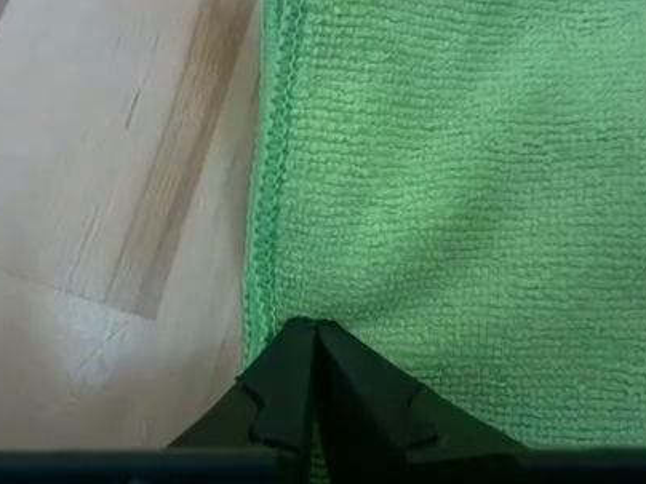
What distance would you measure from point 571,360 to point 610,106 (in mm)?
61

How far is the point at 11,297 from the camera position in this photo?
2.76 inches

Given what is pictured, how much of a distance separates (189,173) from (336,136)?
3.4cm

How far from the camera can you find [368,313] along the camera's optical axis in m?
0.11

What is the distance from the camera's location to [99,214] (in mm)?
78

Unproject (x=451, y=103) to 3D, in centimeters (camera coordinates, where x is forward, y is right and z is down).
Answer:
(12.0, 2.8, -3.1)

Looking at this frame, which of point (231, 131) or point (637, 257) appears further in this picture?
point (637, 257)

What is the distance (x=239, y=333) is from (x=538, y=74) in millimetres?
93

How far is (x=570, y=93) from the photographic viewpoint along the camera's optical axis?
129 mm

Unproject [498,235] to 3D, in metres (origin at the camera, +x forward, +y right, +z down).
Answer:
(0.119, 0.038, -0.001)

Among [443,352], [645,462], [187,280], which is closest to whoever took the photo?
[645,462]

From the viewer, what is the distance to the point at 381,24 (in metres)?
0.11

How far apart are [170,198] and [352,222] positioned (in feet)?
0.13

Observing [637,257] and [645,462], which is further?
[637,257]

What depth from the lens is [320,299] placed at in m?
0.10

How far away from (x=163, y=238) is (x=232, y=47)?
0.128ft

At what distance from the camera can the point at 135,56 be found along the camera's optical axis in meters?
0.09

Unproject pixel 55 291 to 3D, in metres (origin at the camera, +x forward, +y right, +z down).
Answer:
(0.073, -0.040, 0.007)

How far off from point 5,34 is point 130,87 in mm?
20

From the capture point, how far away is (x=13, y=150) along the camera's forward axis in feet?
0.24

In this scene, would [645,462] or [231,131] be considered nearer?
[645,462]

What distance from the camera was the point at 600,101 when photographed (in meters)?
0.13

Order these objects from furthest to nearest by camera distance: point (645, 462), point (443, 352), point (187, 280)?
point (443, 352) > point (187, 280) > point (645, 462)
